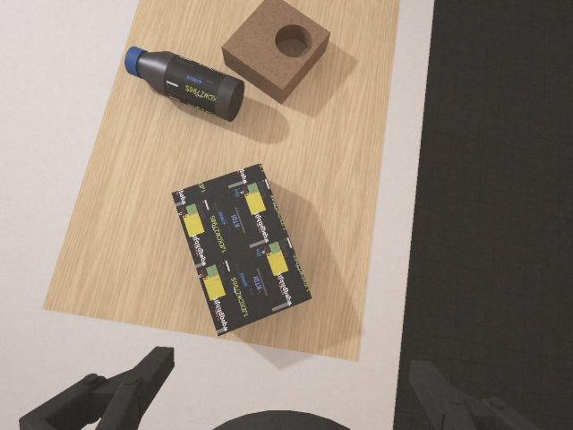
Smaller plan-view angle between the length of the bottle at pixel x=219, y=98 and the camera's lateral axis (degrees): 22°
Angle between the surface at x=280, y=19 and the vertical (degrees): 90°
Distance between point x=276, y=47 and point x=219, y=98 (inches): 4 inches
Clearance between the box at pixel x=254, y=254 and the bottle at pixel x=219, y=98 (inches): 3 inches
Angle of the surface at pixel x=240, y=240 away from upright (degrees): 90°
